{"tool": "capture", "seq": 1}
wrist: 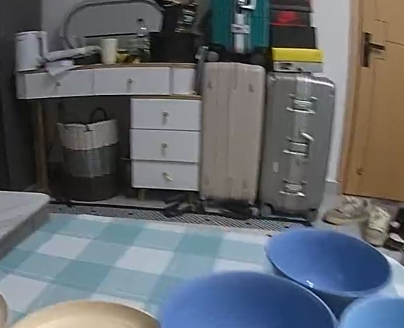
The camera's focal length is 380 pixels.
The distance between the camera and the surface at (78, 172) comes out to 6 ft.
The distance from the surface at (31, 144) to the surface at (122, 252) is 6 ft.
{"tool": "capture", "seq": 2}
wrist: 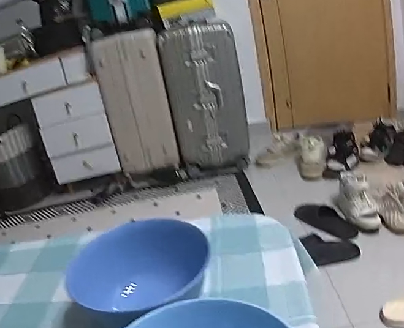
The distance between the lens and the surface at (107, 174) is 6 ft.
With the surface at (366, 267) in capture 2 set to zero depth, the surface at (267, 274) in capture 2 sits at -2 ft.
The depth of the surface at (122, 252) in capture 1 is 2 ft.
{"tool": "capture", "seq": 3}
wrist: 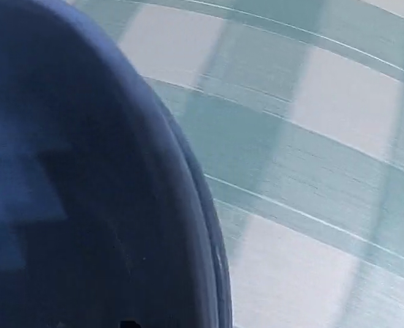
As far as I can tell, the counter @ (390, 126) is 1 ft from the camera.
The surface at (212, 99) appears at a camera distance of 1 ft.
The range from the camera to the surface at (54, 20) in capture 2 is 5 ft.
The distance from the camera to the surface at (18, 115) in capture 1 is 6 ft.
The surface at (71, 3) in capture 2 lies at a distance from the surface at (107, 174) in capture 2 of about 3 ft.
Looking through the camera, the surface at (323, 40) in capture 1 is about 7 ft away.
